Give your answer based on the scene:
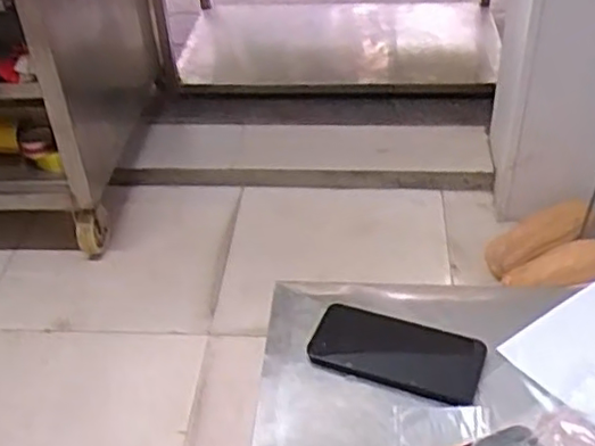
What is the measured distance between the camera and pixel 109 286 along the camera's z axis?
74.60 inches

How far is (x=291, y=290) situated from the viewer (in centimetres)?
78.2

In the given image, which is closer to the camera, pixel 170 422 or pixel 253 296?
pixel 170 422

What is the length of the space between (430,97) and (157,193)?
0.955m

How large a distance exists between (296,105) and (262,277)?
2.543 feet

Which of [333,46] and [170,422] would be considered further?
[333,46]

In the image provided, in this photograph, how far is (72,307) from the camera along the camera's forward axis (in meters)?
1.851

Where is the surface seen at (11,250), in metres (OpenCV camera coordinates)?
(-0.772, 0.075, 1.997)

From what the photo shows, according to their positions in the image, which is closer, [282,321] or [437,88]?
[282,321]

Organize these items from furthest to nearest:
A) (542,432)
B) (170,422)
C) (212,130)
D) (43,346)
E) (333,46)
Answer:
(333,46), (212,130), (43,346), (170,422), (542,432)

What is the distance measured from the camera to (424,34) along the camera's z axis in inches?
106.64

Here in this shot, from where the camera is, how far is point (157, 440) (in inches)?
60.17

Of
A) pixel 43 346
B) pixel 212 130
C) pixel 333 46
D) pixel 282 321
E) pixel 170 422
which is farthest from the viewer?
pixel 333 46

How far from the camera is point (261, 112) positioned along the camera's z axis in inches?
94.48

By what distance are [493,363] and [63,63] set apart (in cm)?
186.2

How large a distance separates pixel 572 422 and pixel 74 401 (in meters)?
1.287

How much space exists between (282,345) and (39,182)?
1333mm

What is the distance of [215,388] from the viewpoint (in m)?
1.609

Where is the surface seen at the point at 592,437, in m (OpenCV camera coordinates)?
(0.237, 0.172, 0.579)

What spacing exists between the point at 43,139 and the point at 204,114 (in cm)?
68.4

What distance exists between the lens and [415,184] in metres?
2.120

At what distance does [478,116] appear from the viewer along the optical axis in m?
2.374

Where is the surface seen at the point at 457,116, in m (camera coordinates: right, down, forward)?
(0.535, -0.355, 2.419)
